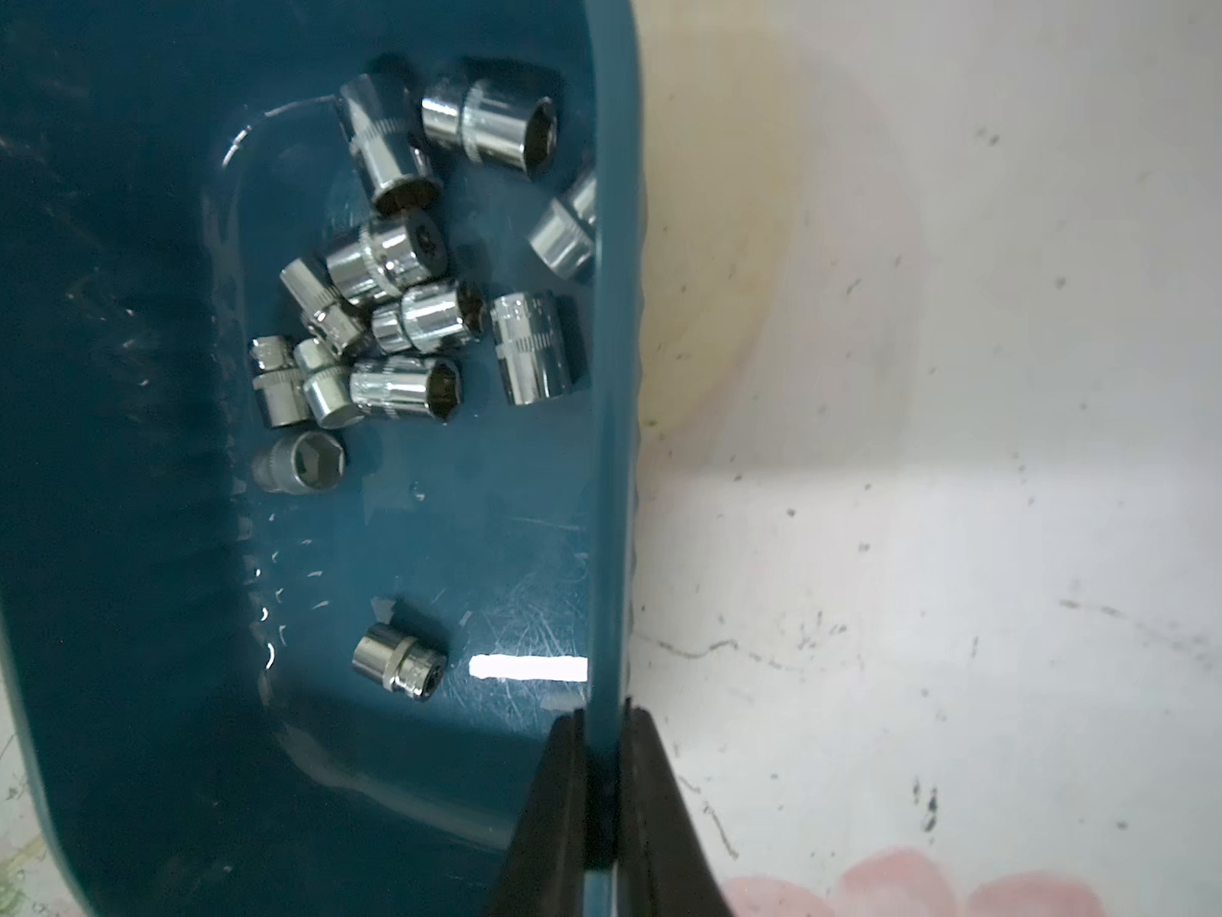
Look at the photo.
What would a ruler say the small chromed socket at pixel (482, 119) is, lengthwise? Tell me briefly. Probably 3.3 centimetres.
